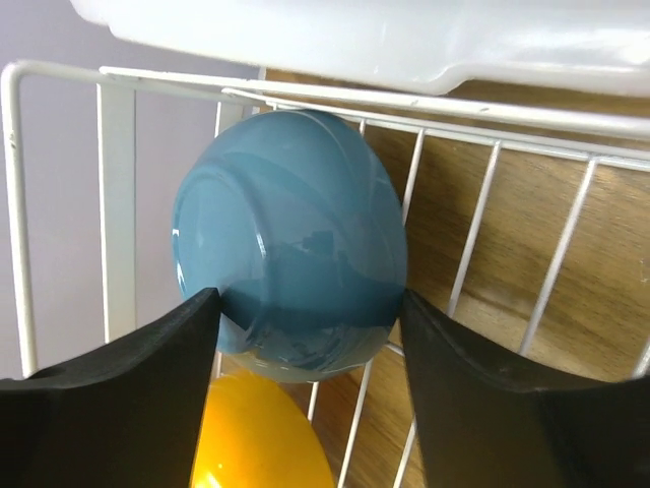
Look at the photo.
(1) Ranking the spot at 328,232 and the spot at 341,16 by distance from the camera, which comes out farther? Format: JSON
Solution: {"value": "spot at 328,232"}
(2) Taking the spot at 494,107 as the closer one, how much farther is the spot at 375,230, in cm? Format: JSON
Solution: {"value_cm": 7.4}
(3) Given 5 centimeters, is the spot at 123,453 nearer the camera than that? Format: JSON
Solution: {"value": false}
